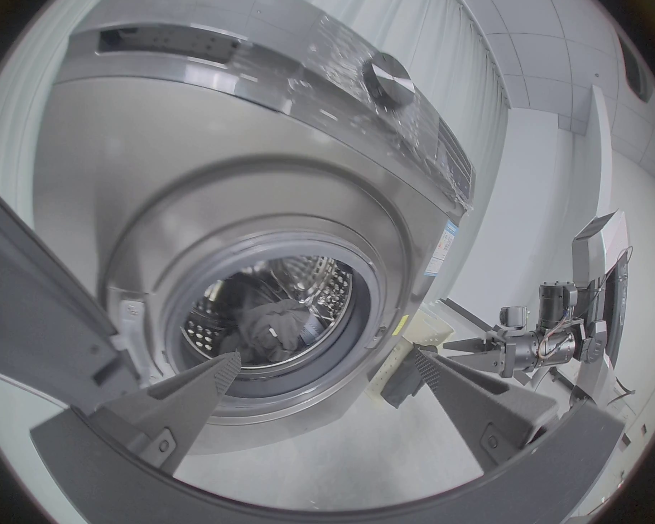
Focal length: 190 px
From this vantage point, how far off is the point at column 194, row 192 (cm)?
11.8
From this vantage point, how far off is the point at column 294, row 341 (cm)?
41.7
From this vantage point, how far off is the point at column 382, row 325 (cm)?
34.9
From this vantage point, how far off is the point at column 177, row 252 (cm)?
13.1
